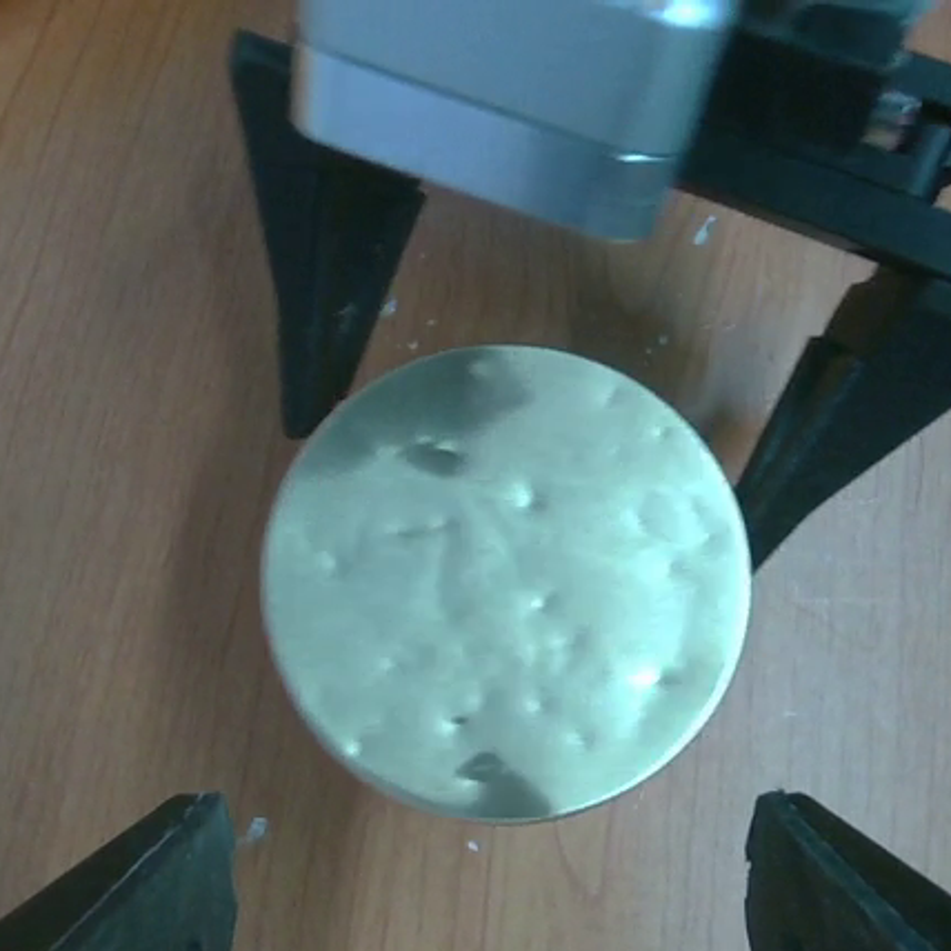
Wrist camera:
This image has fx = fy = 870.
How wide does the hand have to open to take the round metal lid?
0.079m
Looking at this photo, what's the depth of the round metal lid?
0.141m
